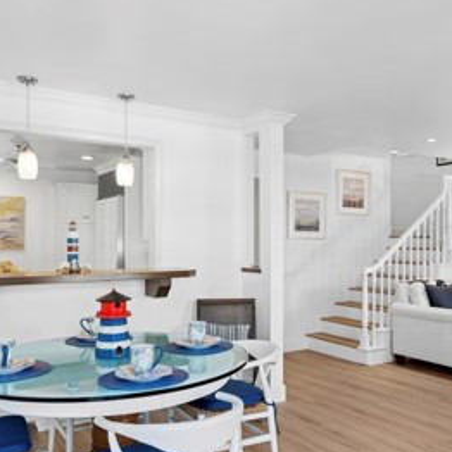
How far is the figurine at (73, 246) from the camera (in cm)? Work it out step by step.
Endpoints: (71, 220), (74, 273)
True size ≈ 39.1 cm
Apparent size = sqrt((74 - 71)^2 + (273 - 220)^2) = 53 px
Focal length ≈ 490 px
Depth = focal length * true size / apparent size = 490 * 39.1 / 53 = 361.5 cm
